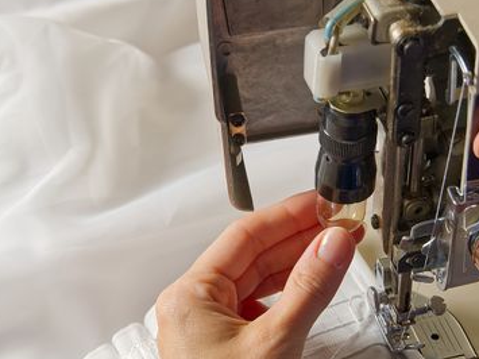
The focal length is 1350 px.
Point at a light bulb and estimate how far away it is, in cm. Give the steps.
Position in the image: (340, 213)
Endpoints: (317, 209), (364, 216)
Span in the image = √((364 − 317)² + (216 − 209)²) = 48 px
Real span ≈ 1.7 cm
Distance = focal length × real span ÷ span in the image = 1350 × 1.7 ÷ 48 = 47.8 cm
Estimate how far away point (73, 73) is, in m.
0.642
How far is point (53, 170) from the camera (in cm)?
61.0
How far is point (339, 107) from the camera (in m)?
0.423
